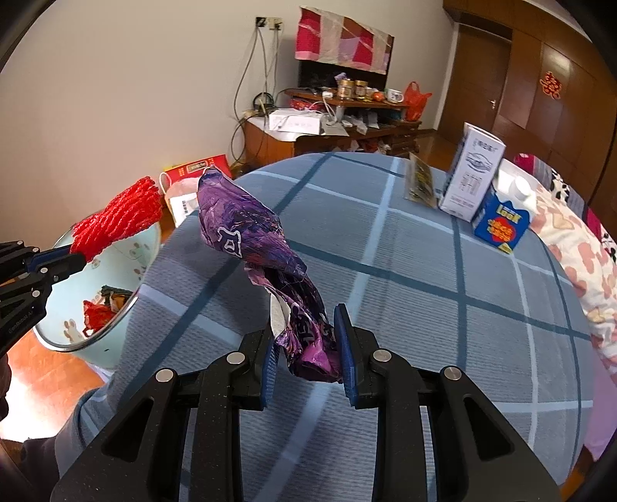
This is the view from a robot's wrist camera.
Q: Find the real distance, not the image one, between the crumpled purple wrapper at (x=262, y=247) and the flat foil packet at (x=420, y=181).
1) 101 centimetres
2) 44 centimetres
3) 29 centimetres
4) 67 centimetres
A: 3)
Q: Say which is more distant from the camera: the white carton at (x=472, y=173) or the point at (x=299, y=285).
1) the point at (x=299, y=285)
2) the white carton at (x=472, y=173)
A: 2)
Q: Would you say the blue carton at (x=501, y=228) sits under 10 centimetres away from the camera?
1) Yes
2) No
A: 2)
